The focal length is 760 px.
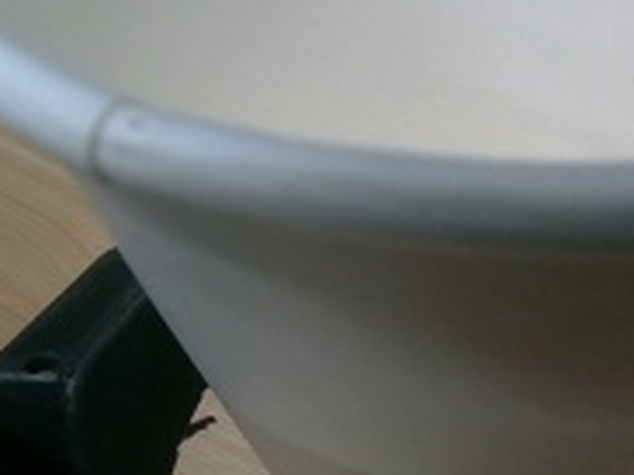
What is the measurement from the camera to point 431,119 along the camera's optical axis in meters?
0.087

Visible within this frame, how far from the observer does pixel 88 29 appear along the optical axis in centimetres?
6.9

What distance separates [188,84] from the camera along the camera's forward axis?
7.6 centimetres

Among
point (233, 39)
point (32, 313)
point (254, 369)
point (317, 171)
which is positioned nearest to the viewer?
point (317, 171)

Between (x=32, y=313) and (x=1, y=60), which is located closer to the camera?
(x=1, y=60)

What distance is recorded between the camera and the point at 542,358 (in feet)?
0.140

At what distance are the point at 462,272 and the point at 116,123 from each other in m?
0.018

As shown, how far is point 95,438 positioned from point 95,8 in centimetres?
3.8

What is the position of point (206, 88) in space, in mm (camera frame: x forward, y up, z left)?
(77, 15, 11)

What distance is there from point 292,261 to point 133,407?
4.2 centimetres

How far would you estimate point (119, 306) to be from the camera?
3.00 inches

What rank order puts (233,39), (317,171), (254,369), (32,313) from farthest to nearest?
(32,313) → (233,39) → (254,369) → (317,171)

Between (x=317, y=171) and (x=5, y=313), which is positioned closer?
(x=317, y=171)

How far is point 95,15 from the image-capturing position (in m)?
0.070

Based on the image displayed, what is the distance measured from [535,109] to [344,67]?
2.3 cm

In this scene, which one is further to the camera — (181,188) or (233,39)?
(233,39)

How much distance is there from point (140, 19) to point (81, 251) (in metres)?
0.216

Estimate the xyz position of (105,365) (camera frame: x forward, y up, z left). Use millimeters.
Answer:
(71, -12, 19)

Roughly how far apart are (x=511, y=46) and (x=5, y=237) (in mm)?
245

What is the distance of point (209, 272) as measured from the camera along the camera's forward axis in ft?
0.150

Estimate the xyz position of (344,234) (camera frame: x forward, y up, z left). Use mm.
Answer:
(35, 0, -1)

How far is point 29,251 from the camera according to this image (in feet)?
0.926

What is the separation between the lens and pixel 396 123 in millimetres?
86
